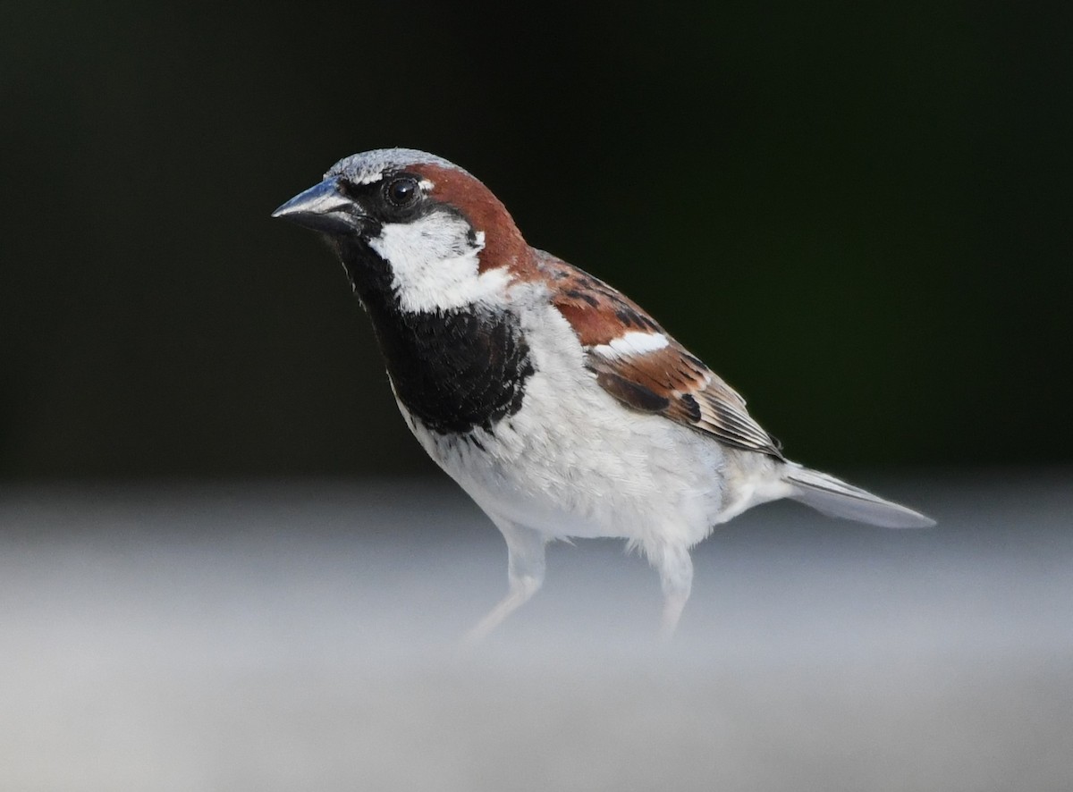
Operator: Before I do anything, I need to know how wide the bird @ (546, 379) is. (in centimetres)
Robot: ~7.0 centimetres.
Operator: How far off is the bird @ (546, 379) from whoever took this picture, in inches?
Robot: ~14.7 inches.
